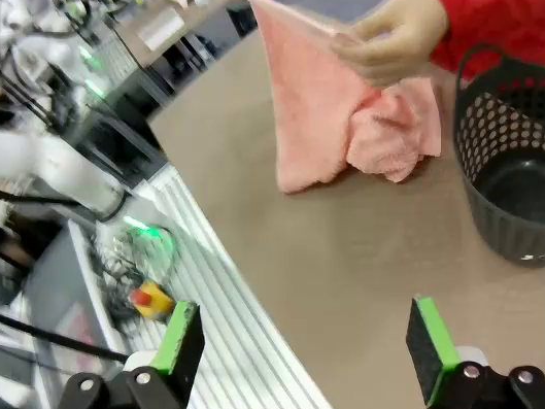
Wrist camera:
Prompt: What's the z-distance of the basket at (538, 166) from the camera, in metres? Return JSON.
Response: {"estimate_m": 0.505}

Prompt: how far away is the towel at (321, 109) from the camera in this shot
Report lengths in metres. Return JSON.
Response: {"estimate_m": 0.685}

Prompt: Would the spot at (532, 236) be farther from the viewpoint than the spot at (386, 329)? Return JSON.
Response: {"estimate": false}

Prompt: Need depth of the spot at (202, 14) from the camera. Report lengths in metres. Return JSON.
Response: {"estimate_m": 1.746}

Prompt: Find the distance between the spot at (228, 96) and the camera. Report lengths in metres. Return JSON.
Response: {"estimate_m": 0.992}

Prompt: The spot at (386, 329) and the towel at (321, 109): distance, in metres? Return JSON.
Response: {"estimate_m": 0.410}

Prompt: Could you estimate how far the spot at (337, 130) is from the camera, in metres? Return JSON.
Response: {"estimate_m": 0.649}

